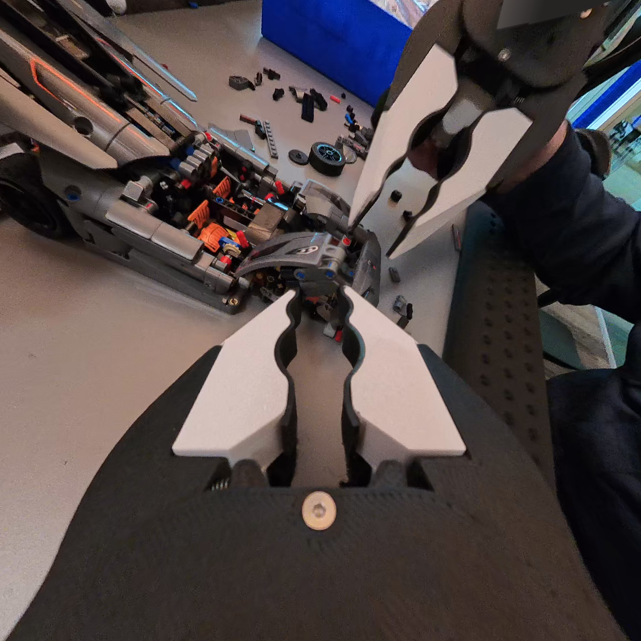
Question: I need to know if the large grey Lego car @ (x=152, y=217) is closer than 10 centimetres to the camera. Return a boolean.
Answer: false

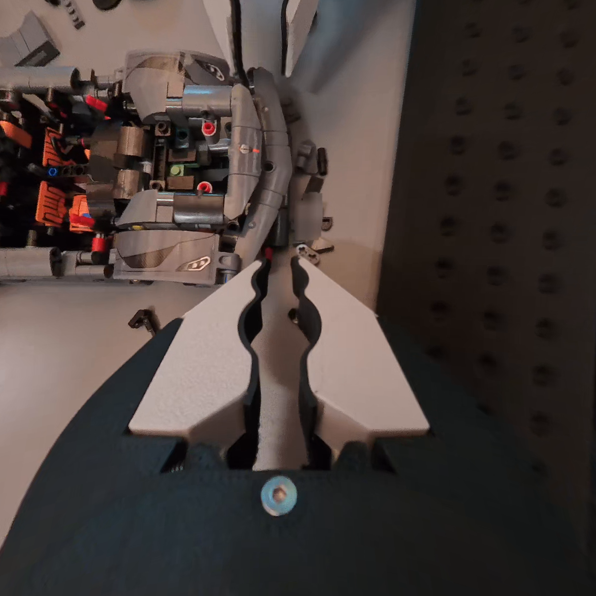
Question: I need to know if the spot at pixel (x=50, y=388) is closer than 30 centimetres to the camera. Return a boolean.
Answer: true

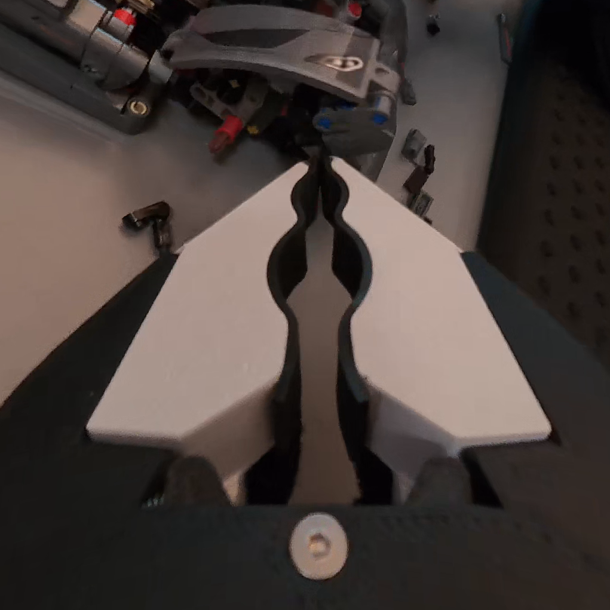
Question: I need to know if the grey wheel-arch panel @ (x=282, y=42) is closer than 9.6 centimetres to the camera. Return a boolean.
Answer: false

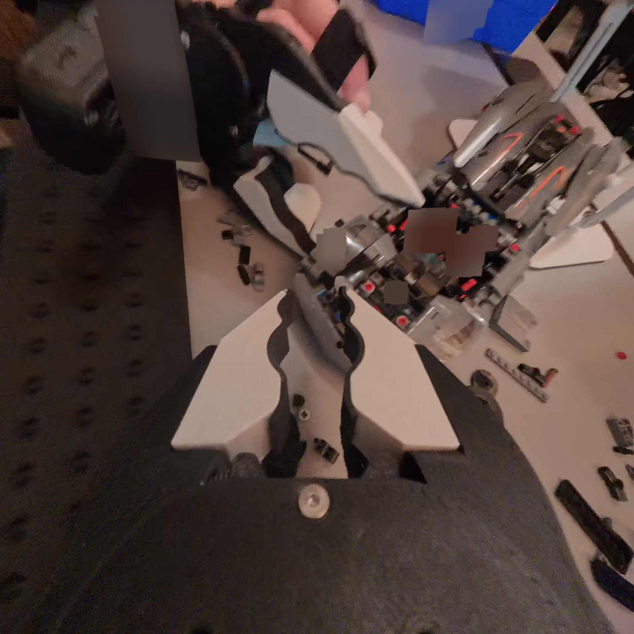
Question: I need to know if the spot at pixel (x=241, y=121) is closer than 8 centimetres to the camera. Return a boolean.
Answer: false

